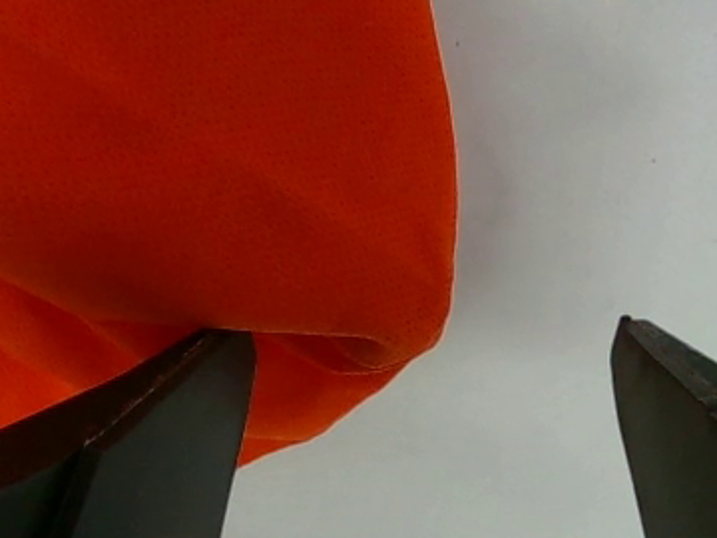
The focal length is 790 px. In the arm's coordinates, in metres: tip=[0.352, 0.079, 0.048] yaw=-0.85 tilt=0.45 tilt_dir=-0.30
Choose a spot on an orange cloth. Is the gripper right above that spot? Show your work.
Orange cloth: pixel (98, 50)
Spot straight below the gripper: (411, 306)
Error right in the picture ≈ -0.044 m
Error up in the picture ≈ 0.060 m
Picture right, in the arm's axes = (cos(yaw), sin(yaw)) = (cos(-0.85), sin(-0.85)) = (0.660, -0.751)
Picture up, in the arm's axes = (-sin(yaw), cos(yaw)) = (0.751, 0.660)
Move = error right × picture right + error up × picture up = -0.044 × (0.660, -0.751) + 0.060 × (0.751, 0.660) = (0.016, 0.073) m
Target = tip + move = (0.352, 0.079) + (0.016, 0.073) = (0.368, 0.152) m
Length of the move = √(0.016² + 0.073²) = 0.075 m
Lined up (within 0.02 m)? 0.075 ≥ 0.02, so no
